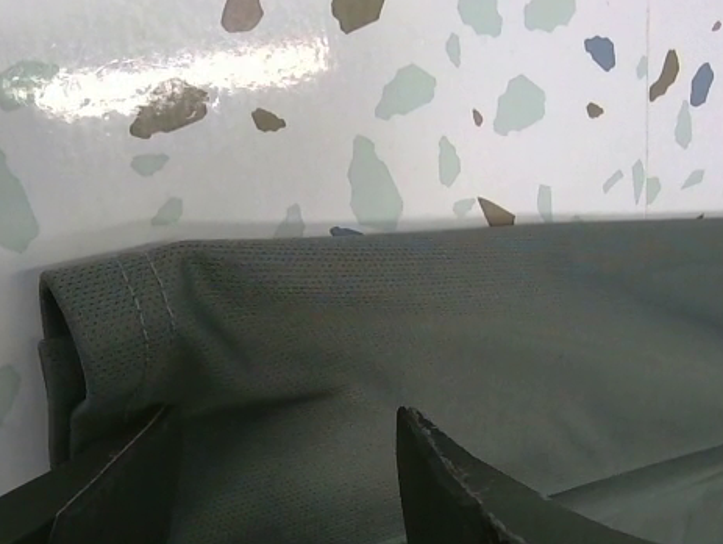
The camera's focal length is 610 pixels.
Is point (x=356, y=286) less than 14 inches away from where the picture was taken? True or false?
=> True.
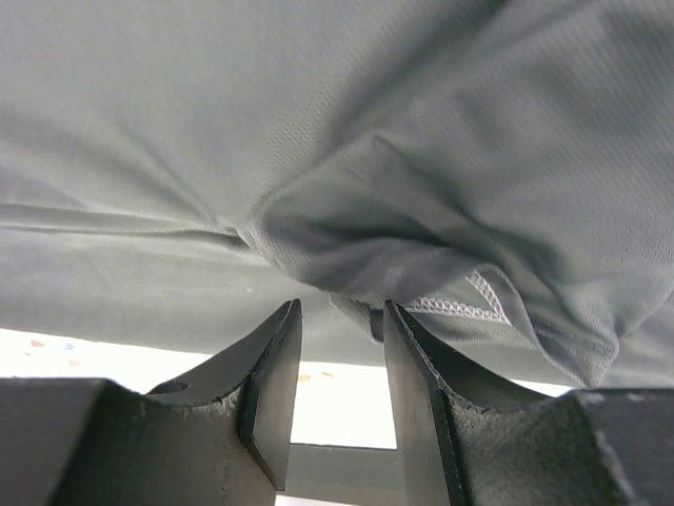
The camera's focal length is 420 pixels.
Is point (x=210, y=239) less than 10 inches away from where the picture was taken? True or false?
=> True.
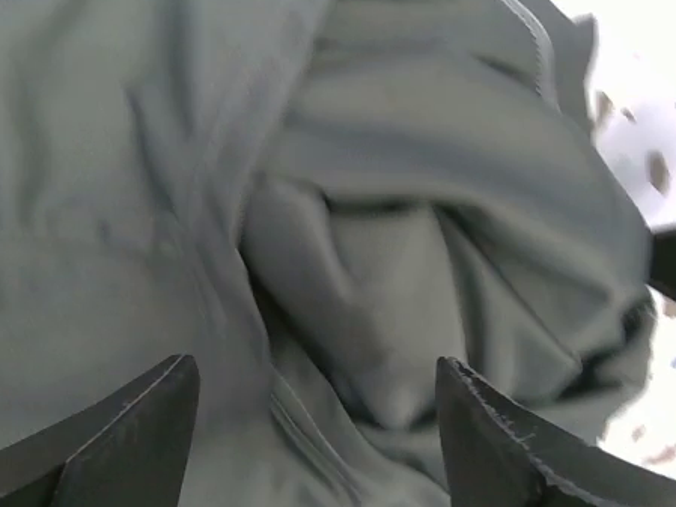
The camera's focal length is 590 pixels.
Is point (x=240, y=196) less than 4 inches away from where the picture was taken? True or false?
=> False.
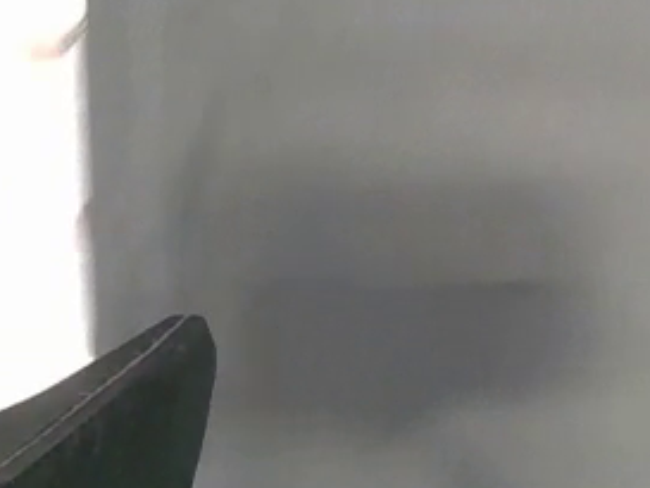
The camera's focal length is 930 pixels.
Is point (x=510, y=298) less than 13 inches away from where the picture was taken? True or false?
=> True.
